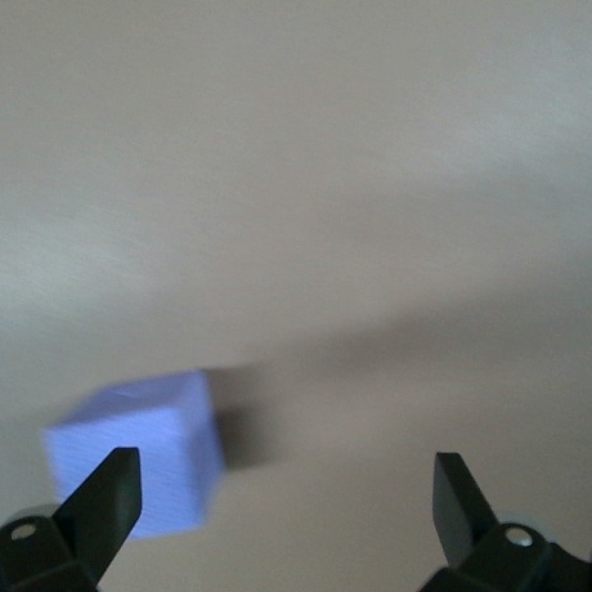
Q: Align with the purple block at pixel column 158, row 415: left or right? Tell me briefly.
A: Left for the purple block at pixel column 158, row 415.
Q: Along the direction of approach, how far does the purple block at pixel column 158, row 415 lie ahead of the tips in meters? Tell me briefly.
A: Around 0.052 metres forward.
